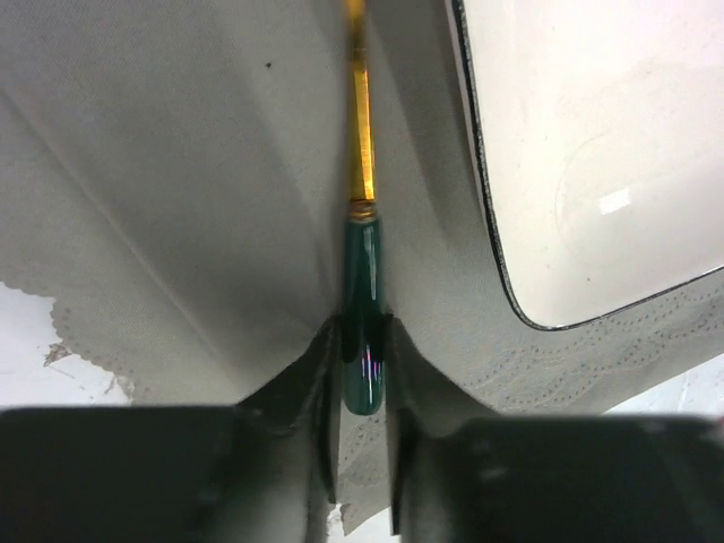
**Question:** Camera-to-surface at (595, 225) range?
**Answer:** 13.1 centimetres.

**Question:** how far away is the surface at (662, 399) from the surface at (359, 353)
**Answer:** 20.8 centimetres.

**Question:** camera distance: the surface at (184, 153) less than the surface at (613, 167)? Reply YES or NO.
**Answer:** YES.

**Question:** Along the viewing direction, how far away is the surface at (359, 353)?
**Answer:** 14.1 centimetres.

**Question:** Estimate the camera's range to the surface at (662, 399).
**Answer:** 25.0 centimetres.

